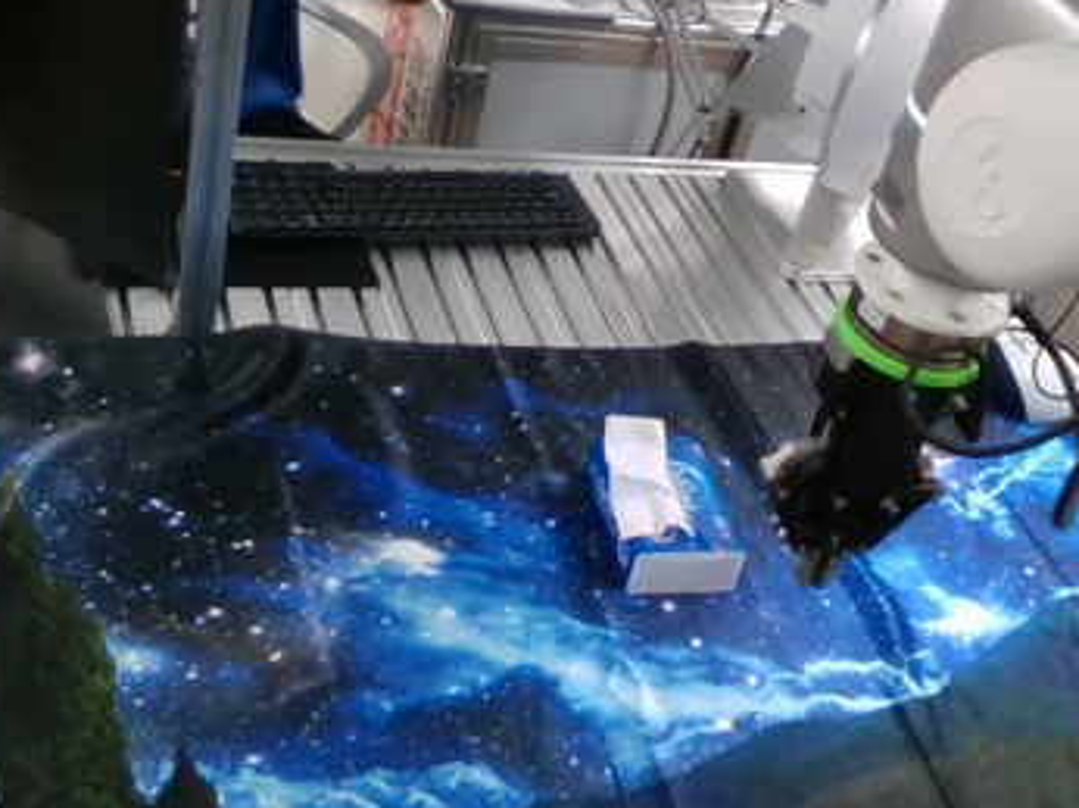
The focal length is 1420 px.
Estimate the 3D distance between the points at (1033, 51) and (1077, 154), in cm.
4.9
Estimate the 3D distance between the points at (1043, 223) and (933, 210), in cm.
5.5
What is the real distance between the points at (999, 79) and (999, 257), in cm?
6.8
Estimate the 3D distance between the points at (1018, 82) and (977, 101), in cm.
1.9
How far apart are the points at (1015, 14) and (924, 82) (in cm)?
7.5
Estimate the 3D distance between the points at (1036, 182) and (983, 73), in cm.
5.0
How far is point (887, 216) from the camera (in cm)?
74.9
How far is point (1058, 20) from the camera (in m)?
0.626
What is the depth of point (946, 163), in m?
0.565
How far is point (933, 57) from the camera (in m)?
0.711
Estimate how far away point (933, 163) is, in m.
0.571
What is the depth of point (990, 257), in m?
0.558
